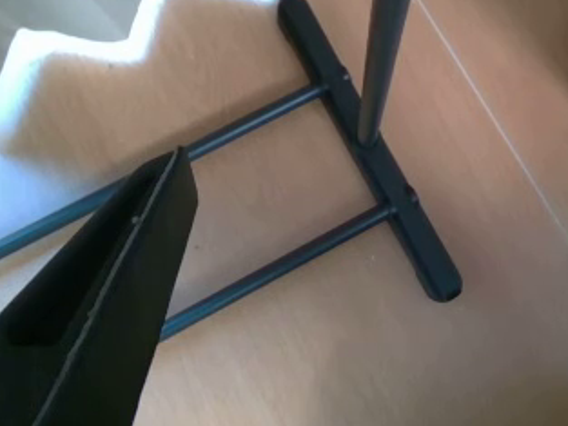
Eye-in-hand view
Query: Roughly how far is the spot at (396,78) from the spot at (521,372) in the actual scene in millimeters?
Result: 371
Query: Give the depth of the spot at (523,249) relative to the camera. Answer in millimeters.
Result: 656
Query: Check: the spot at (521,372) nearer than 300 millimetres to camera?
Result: Nope
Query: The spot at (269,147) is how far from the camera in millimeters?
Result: 698
